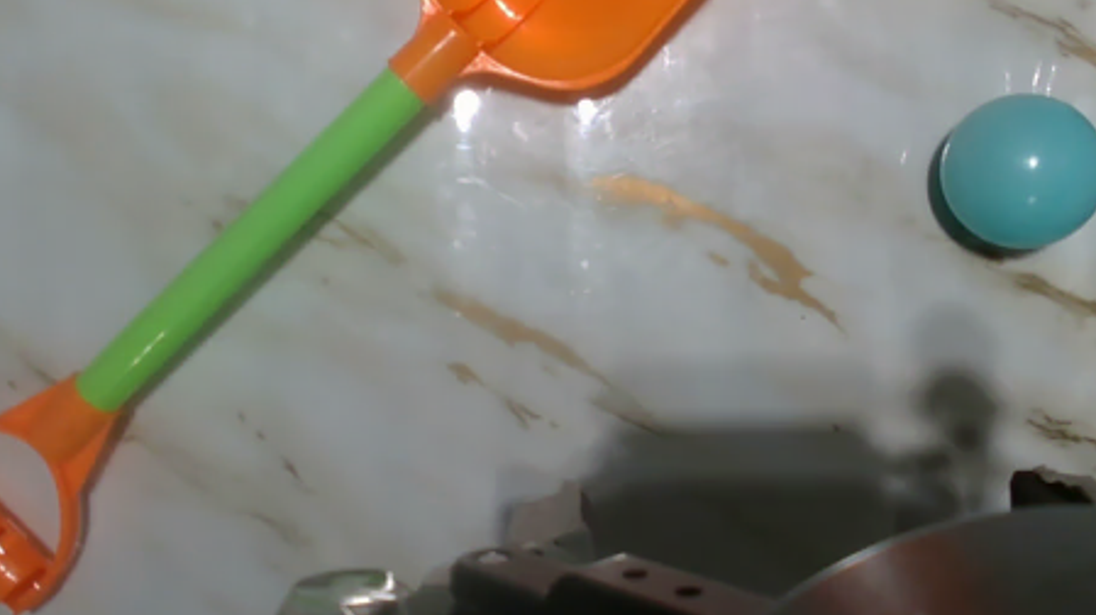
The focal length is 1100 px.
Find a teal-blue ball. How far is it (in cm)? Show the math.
Location: (1026, 164)
Endpoints: (966, 228), (1079, 114)
Apparent size = √((1079 − 966)² + (228 − 114)²) = 161 px
Real size ≈ 5.4 cm
Depth = focal length × real size / apparent size = 1100 × 5.4 / 161 = 36.9 cm
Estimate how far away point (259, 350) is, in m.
0.431
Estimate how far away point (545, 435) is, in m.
0.431
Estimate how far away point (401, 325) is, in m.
0.430
